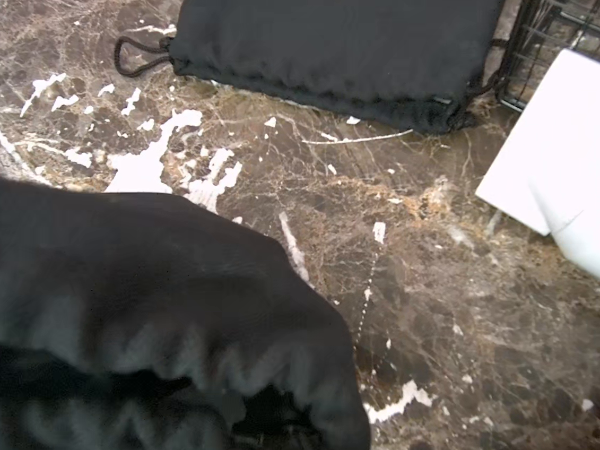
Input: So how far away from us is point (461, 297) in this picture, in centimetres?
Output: 17.6 cm.
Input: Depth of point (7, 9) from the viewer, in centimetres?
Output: 32.5 cm.
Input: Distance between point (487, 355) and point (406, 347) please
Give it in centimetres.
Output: 3.9 cm.
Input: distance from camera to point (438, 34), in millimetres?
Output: 210 mm.
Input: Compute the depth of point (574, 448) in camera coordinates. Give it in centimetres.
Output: 14.6 cm.
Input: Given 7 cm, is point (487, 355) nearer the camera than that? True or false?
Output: False.
